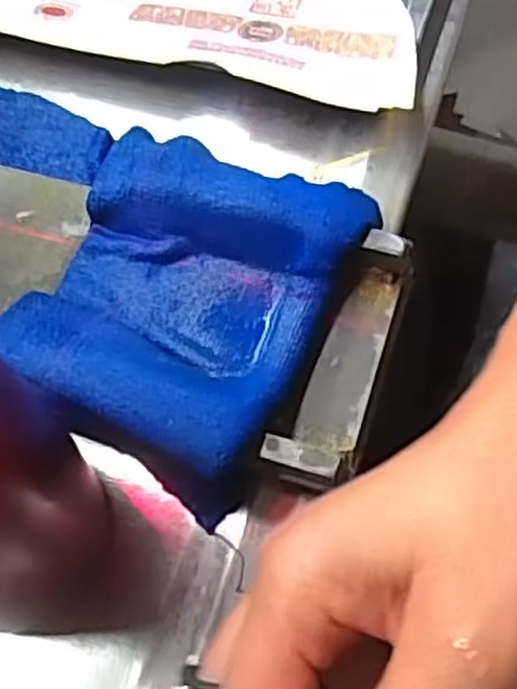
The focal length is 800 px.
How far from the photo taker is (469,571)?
7.11 inches

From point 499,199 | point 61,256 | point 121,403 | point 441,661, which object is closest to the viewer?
point 441,661

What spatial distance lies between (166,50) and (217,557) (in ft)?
0.77

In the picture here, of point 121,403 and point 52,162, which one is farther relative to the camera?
point 52,162

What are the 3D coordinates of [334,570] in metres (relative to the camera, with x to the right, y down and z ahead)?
(0.018, 0.051, 0.191)

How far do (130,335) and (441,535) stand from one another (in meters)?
0.16

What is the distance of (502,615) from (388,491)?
38mm

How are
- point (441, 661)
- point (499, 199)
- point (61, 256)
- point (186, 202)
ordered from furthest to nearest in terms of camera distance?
point (499, 199) > point (61, 256) > point (186, 202) > point (441, 661)

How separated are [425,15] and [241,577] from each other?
0.898 feet

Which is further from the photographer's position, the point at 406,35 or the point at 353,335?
the point at 406,35

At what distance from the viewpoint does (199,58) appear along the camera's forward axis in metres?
0.38

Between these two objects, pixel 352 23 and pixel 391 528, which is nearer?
pixel 391 528

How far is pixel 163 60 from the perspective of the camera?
378 mm

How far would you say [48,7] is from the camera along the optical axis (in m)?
0.40

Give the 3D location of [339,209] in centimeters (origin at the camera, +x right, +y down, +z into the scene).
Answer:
(3.3, -5.5, 32.0)

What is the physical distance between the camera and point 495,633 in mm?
176

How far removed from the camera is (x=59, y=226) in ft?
1.18

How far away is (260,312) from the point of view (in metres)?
0.32

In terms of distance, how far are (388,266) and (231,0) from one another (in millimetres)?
177

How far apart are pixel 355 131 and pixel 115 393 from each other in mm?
168

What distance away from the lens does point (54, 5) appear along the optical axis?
1.327 ft

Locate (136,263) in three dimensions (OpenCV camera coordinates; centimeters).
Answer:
(-5.0, -3.4, 32.9)

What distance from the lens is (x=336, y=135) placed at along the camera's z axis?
14.55 inches
